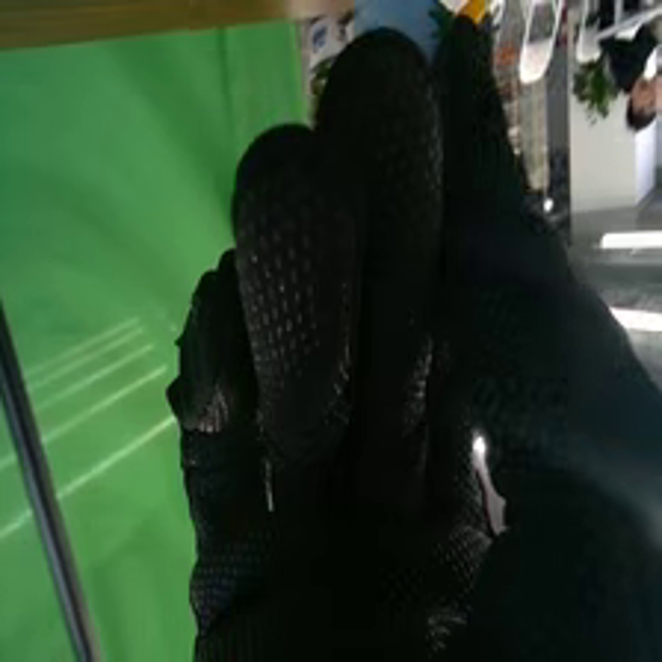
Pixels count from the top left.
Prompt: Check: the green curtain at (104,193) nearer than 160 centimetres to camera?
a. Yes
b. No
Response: a.

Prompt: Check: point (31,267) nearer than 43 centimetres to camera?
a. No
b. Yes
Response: a.

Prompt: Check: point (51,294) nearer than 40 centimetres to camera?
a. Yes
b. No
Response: b.

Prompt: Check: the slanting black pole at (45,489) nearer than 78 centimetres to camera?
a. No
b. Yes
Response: b.

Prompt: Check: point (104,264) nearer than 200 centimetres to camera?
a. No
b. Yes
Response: b.

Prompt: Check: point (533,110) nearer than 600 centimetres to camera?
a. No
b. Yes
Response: b.

